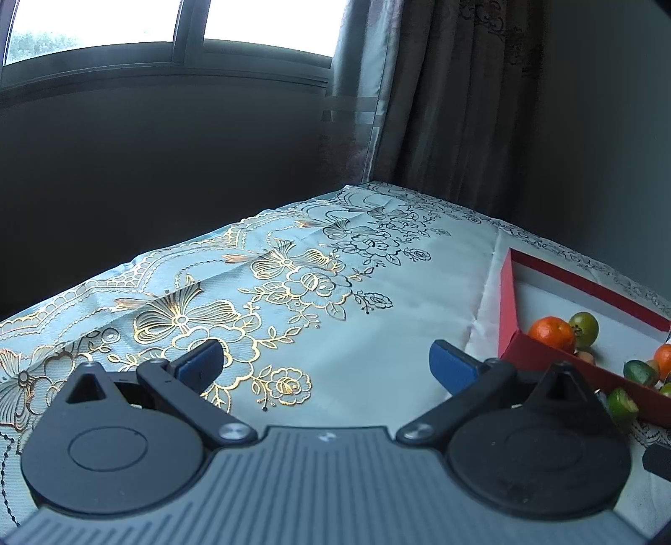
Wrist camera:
Could you estimate how far the point at (469, 157) is from the camera in cm? Number only. -> 85
Which is at a greater distance from the camera, the point at (464, 302) or the point at (396, 125)? -> point at (396, 125)
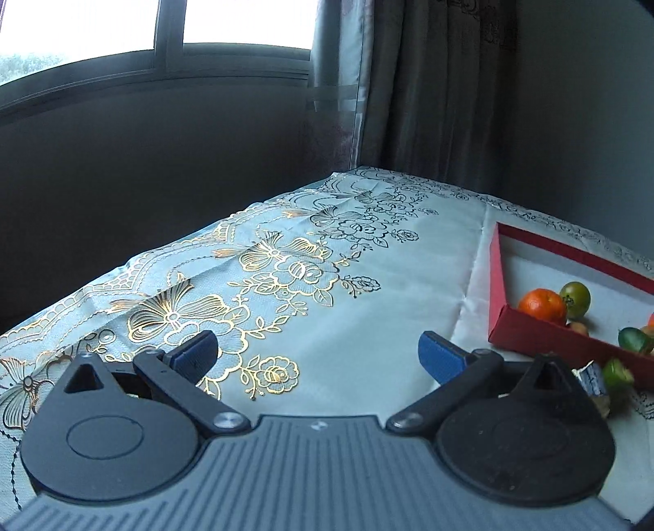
Could you estimate how far the point at (431, 384) is from the camera in cm? Number only. -> 17
Which is at a greater distance from the camera, the point at (406, 110) or the point at (567, 184)? -> point at (567, 184)
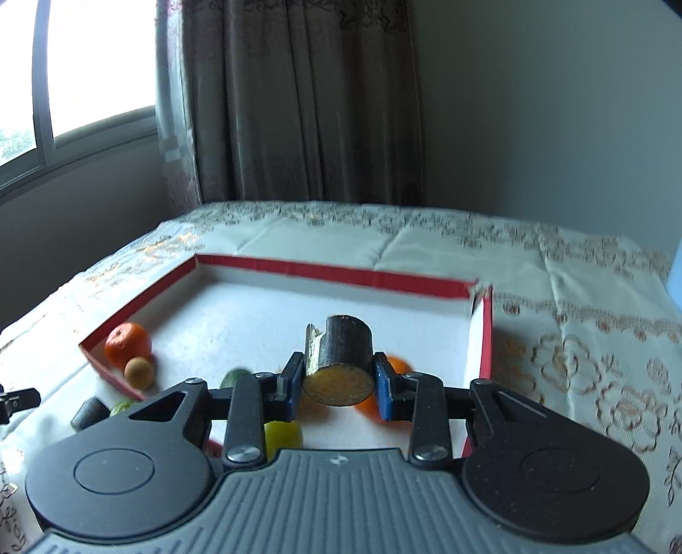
Could you estimate how far the point at (381, 35) is from the camera in cm? Number only. -> 86
Which is at a greater distance from the camera, the point at (491, 247) or the point at (569, 378)? -> point at (491, 247)
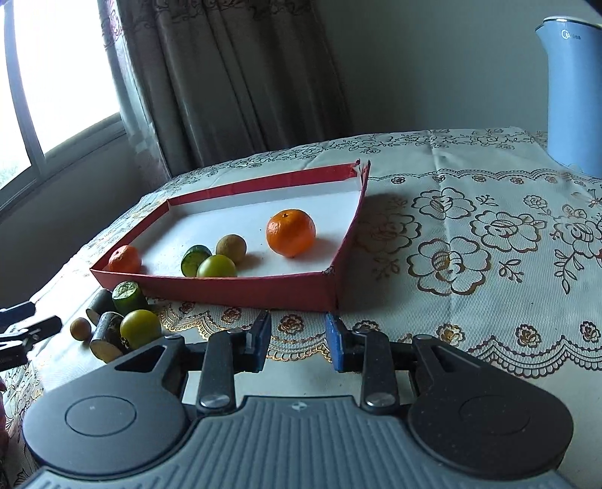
Could you estimate how far the point at (383, 62) is from the camera in cm? Number only. -> 92
Which is at a greater distance from the camera, the point at (247, 165) or the point at (274, 363)? -> point at (247, 165)
